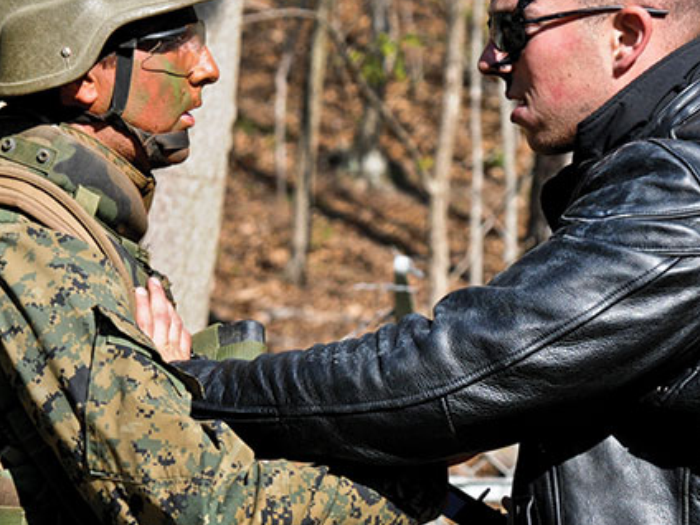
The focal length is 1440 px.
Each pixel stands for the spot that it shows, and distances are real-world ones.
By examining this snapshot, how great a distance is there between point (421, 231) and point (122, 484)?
13139 millimetres

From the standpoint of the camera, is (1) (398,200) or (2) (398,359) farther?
(1) (398,200)

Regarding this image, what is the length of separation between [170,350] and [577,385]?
2.33 feet

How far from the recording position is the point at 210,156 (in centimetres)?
454

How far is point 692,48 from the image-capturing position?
2.35 metres

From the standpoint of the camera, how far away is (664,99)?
7.62 feet

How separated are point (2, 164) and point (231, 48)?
2.18m

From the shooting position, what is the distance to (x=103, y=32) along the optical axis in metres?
2.60

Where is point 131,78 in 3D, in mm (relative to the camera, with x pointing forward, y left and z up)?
(2682, 413, 348)

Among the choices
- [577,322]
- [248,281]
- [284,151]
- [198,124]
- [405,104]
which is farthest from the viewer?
[405,104]

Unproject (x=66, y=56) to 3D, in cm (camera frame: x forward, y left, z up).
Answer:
(259, 52, 38)

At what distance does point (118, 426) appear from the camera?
2200 mm

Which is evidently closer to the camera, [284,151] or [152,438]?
[152,438]

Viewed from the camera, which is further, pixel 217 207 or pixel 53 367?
pixel 217 207

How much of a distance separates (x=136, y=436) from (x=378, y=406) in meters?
0.37

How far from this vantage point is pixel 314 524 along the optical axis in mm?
2286

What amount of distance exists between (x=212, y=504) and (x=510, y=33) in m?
0.92

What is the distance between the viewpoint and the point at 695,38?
2378 millimetres

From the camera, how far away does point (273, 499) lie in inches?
88.4

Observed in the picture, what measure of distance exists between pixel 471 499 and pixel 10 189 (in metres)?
1.00

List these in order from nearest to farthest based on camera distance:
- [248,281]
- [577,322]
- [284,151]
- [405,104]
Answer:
[577,322] → [248,281] → [284,151] → [405,104]

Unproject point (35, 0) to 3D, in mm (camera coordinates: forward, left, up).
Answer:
(2622, 585, 488)

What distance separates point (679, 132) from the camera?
2272 mm
